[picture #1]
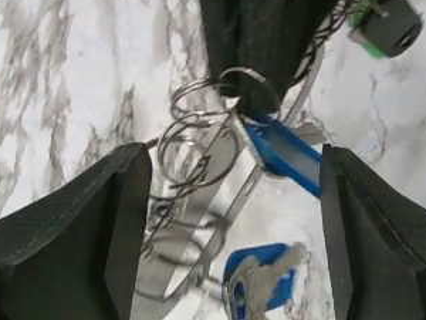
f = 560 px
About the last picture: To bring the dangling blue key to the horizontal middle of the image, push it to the left.
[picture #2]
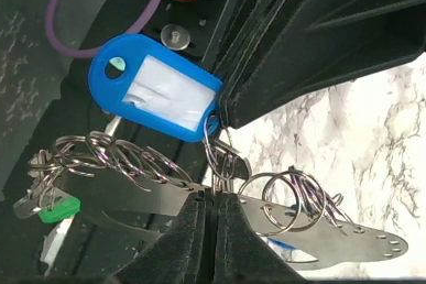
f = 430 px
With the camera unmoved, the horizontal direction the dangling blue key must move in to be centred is right.
